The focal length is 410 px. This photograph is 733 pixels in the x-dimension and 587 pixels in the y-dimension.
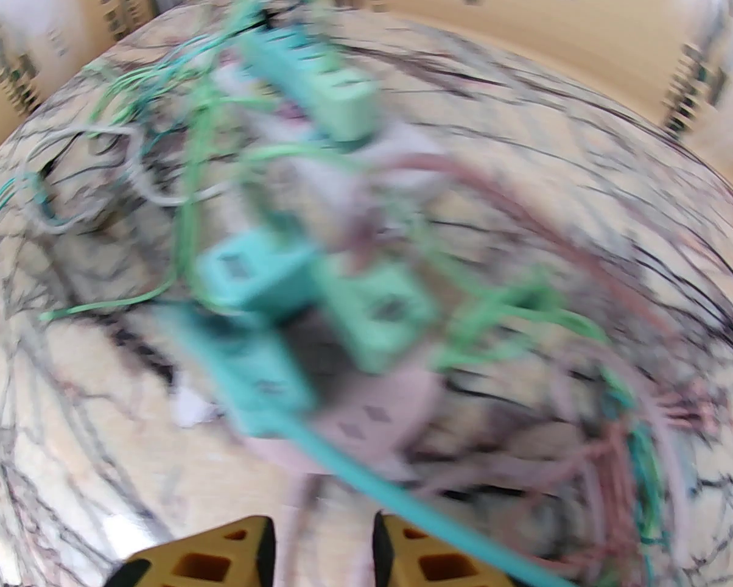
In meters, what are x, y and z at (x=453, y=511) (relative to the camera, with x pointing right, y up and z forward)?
(0.044, -0.104, 0.172)

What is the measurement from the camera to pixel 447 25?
0.40 m

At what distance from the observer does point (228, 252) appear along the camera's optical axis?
0.14m

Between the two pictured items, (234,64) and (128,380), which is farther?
(234,64)

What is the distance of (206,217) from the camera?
0.26 m

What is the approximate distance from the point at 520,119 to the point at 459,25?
0.19 meters

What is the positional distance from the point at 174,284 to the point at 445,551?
21.9 cm

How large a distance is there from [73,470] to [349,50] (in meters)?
0.42

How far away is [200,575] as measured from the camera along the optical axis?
6.6cm

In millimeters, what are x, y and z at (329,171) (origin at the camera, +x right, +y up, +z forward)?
(-21, 71, 231)

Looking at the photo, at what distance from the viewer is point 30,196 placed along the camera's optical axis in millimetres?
282

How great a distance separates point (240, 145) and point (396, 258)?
0.509ft

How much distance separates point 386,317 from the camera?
5.24 inches

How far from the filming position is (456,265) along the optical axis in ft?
0.77

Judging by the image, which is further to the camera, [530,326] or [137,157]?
[137,157]

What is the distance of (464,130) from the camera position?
291 mm

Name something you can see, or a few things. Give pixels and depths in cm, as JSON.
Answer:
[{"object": "light green plug", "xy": [377, 312], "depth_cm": 13.4}]

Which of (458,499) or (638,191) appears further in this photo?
(638,191)
